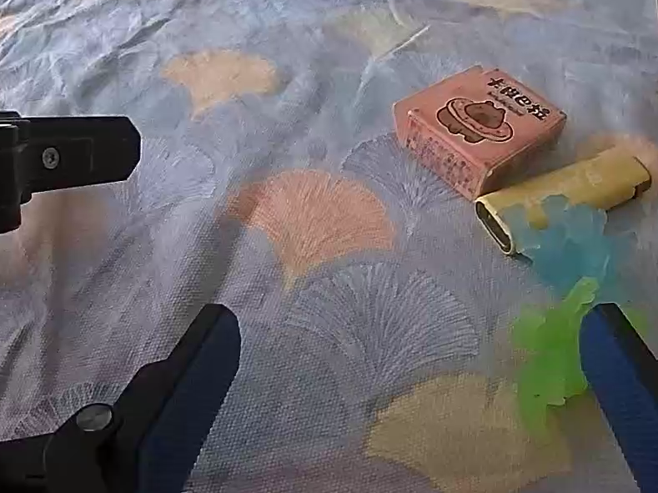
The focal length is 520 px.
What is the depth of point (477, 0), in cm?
30.4
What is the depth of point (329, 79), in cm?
22.7
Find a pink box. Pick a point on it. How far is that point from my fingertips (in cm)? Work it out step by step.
Where the fingertips would meet: at (409, 316), depth ≈ 12.9 cm
Pink box: at (476, 126), depth ≈ 18.7 cm
Forward = object depth - fingertip depth = 18.7 - 12.9 = 5.8 cm
Right of the fingertips ≈ 2.5 cm
Down from the fingertips ≈ -5.4 cm
Distance = sqrt(forward^2 + right^2 + down^2) = sqrt(5.8^2 + 2.5^2 + (-5.4)^2) = 8.3 cm
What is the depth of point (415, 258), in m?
0.166
